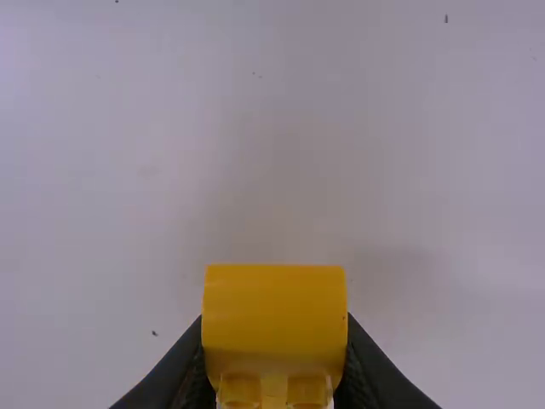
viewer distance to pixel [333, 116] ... 4.6 inches.
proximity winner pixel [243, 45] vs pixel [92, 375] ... Pixel [243, 45].
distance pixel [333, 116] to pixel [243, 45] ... 1.5 inches.
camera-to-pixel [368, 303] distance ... 5.2 inches.
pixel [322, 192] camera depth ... 4.8 inches.
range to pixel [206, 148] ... 4.6 inches.
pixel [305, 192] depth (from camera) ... 4.8 inches.
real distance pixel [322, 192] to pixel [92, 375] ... 4.7 inches.
